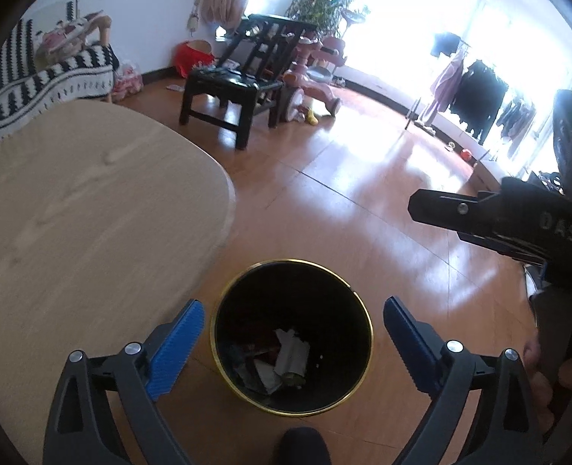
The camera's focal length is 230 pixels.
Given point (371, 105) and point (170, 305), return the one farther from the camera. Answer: point (371, 105)
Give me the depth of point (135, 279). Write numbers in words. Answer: eleven centimetres
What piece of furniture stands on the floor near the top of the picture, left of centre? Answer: It is a dark chair.
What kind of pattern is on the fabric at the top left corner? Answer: It has a black and white pattern with wavy lines.
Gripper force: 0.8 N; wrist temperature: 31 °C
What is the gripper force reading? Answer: 0.8 N
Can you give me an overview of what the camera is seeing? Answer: The view is of a room with a shiny tiled floor, with a table on the left and a round dark bin holding some rubbish in the middle. A dark chair stands further back, and clothes are hanging near a bright area at the upper right. Two gripper fingers come in from the bottom, and a black object is close to the camera on the right.
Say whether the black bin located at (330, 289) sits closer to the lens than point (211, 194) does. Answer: no
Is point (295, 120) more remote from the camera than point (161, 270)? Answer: yes
